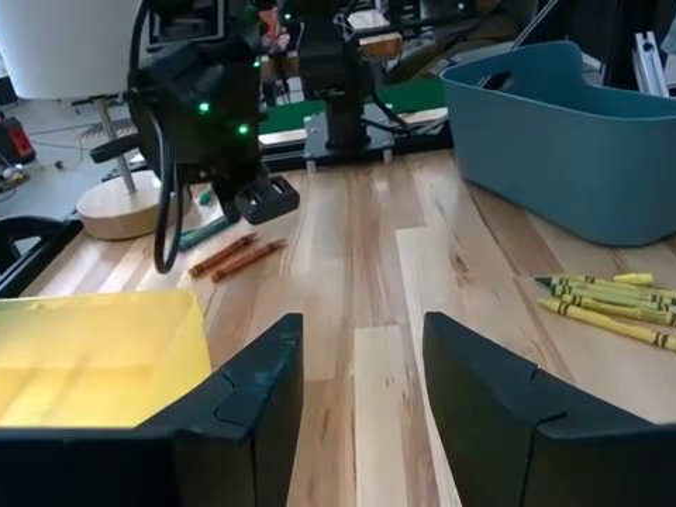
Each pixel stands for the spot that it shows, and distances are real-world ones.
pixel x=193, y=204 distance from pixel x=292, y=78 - 115.9cm
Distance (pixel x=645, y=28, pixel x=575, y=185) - 31.7cm
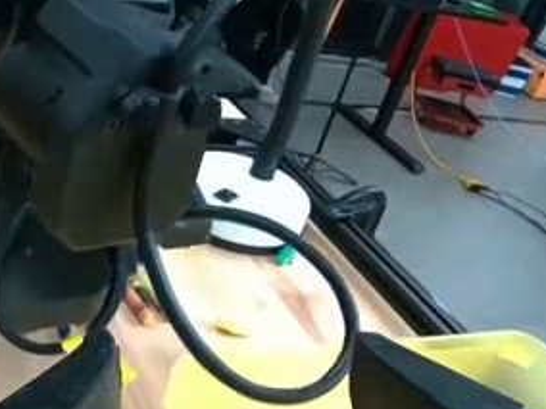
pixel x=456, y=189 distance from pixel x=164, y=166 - 310.6cm
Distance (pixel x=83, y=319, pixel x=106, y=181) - 9.7cm
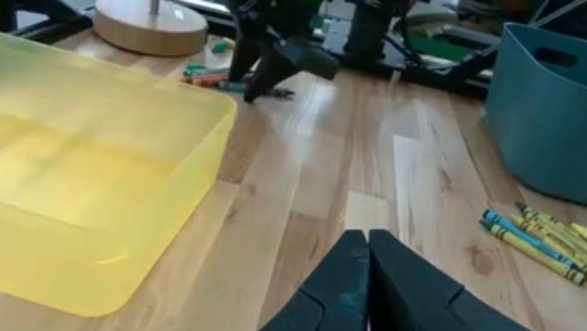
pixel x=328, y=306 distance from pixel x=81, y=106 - 39.0cm
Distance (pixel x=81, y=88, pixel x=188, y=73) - 18.3cm
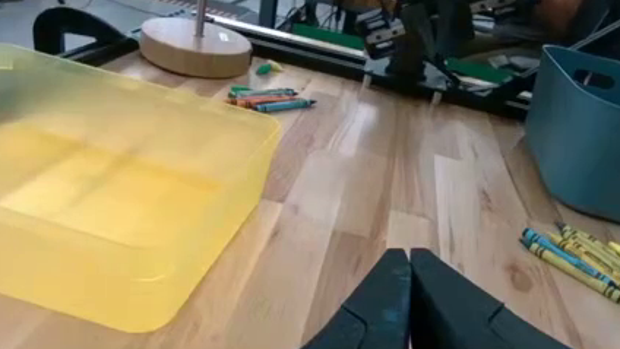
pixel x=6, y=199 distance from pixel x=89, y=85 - 11.3cm
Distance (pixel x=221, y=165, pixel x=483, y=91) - 48.7cm
